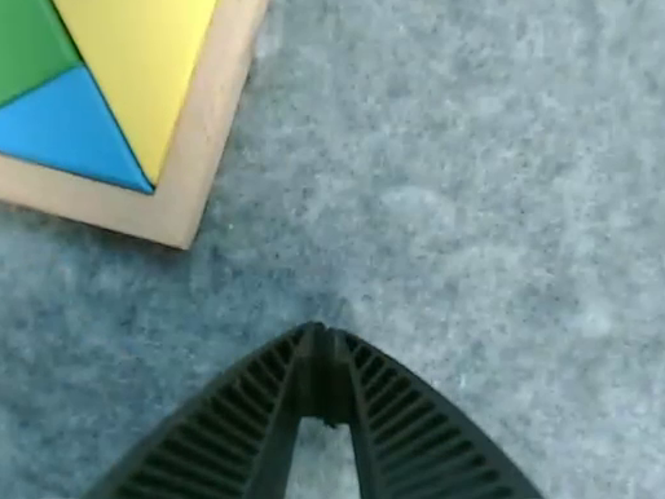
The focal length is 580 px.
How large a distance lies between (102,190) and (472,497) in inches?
3.81

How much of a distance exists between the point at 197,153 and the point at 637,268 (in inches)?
4.03

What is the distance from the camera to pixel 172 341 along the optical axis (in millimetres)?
132

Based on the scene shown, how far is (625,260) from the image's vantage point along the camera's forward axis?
0.428 feet

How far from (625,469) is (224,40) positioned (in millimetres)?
129

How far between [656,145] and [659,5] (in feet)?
0.12

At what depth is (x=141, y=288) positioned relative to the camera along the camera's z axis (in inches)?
5.24

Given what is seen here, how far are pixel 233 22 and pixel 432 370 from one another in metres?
0.09

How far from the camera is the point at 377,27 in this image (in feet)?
0.46

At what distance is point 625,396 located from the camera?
0.13 m

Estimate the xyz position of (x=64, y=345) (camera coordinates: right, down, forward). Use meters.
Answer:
(-0.058, 0.021, 0.132)

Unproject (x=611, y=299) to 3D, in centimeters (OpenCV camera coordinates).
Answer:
(6.3, 1.1, 13.0)

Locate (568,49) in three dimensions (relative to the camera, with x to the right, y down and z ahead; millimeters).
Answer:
(57, -48, 137)

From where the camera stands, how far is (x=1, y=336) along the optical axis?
13.3 centimetres

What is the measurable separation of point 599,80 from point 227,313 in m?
0.10

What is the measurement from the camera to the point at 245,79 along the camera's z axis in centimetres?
13.8

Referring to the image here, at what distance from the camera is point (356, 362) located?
0.369 ft

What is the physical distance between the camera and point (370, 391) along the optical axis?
0.10 m
